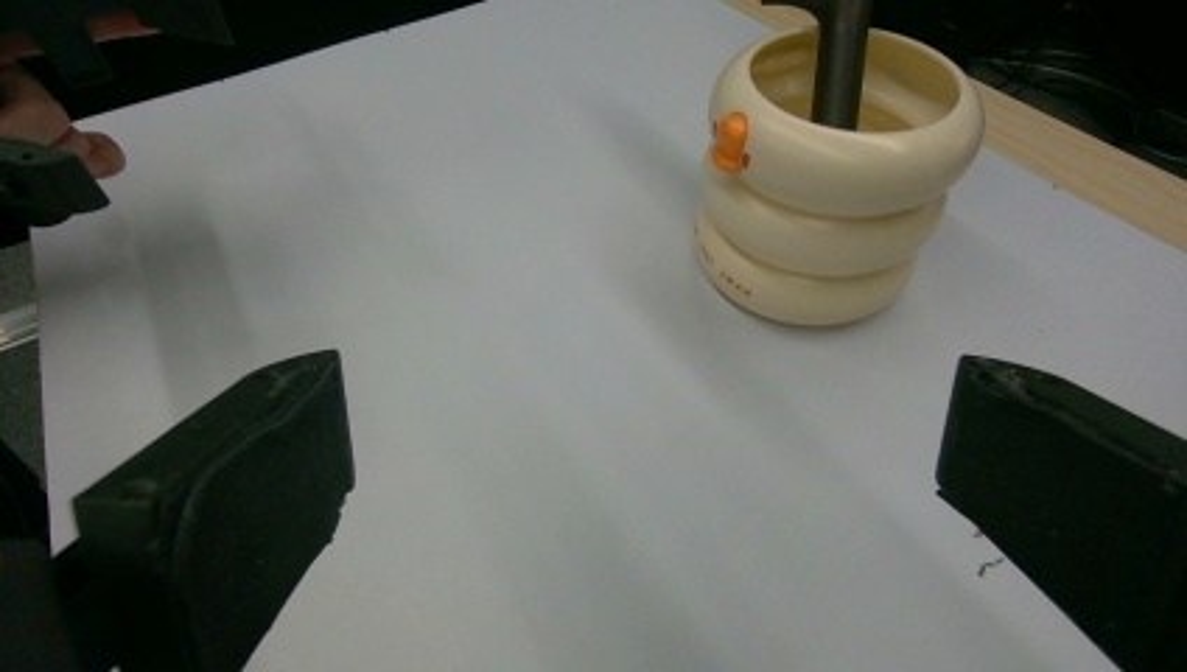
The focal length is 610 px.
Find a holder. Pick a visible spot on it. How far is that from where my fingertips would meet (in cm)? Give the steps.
Where the fingertips would meet: at (640, 370), depth ≈ 11.2 cm
Holder: at (832, 175), depth ≈ 21.0 cm
Ahead = object depth − fingertip depth = 21.0 − 11.2 = 9.8 cm
Right of the fingertips ≈ 7.4 cm
Down from the fingertips ≈ -6.2 cm
Straight-line distance = √(ahead² + right² + down²) = √(9.8² + 7.4² + (-6.2)²) = 13.8 cm
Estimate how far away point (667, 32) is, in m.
0.46
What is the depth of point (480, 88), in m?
0.42
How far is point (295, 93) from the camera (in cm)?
42.8
